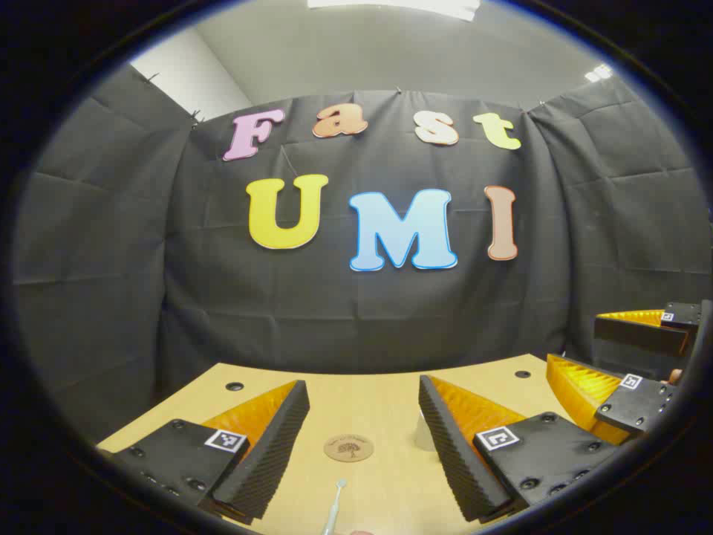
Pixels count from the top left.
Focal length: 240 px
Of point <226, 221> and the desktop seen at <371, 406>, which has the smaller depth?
the desktop seen at <371, 406>

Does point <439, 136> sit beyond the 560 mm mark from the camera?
yes

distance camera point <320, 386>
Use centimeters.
68 cm

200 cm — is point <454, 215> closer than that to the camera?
yes

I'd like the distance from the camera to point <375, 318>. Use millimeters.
878 mm

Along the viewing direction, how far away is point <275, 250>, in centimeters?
91 cm

